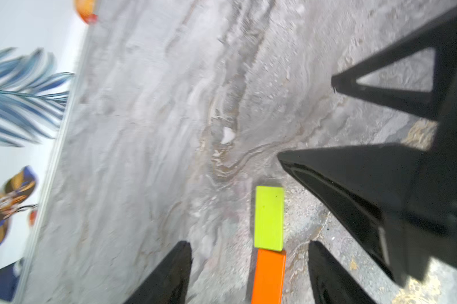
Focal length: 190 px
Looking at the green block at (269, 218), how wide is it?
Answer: 1.2 in.
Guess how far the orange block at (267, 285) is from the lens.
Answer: 7.6 in.
